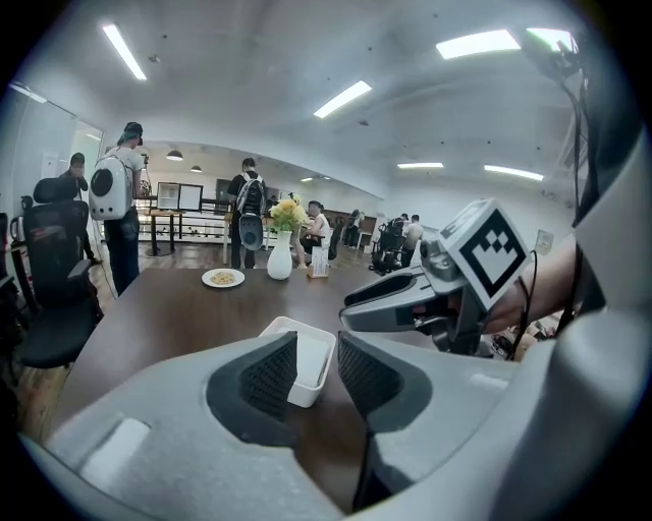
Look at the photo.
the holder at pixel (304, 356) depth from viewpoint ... 22.5 cm
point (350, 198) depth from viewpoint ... 493.5 cm
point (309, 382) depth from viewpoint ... 18.0 cm
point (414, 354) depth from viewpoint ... 6.7 cm
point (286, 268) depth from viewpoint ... 61.5 cm
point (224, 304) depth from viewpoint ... 38.4 cm
